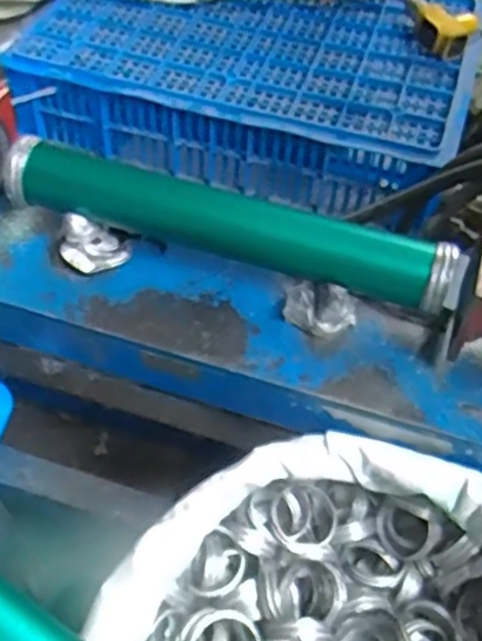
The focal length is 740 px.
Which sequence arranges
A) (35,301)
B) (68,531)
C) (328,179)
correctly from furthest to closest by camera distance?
(328,179)
(68,531)
(35,301)

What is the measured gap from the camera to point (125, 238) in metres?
0.652

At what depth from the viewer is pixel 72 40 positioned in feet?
3.609

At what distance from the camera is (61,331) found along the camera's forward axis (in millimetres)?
615

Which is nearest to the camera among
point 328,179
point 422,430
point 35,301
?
point 422,430

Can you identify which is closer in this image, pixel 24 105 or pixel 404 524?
pixel 404 524

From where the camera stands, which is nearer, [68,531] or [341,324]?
[341,324]

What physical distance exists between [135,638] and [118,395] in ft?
1.561

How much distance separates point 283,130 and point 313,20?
262 millimetres

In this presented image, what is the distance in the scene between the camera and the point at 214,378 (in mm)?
592

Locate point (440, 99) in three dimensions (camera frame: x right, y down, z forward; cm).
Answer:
(26.8, -29.7, 103.7)

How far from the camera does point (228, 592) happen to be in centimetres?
58.2

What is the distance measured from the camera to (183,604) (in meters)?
0.566

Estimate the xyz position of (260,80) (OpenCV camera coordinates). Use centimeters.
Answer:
(2.6, -32.8, 105.5)

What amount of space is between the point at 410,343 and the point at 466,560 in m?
0.183

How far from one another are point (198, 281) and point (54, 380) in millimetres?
419

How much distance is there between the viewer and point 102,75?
105.0 cm

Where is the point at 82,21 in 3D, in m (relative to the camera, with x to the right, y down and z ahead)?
(-0.233, -0.437, 1.133)

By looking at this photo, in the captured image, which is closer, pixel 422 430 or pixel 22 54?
pixel 422 430

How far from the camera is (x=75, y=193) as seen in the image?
61.4 centimetres

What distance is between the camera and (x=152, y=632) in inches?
21.20

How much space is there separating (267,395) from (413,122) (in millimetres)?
554

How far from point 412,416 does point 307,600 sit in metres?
0.200
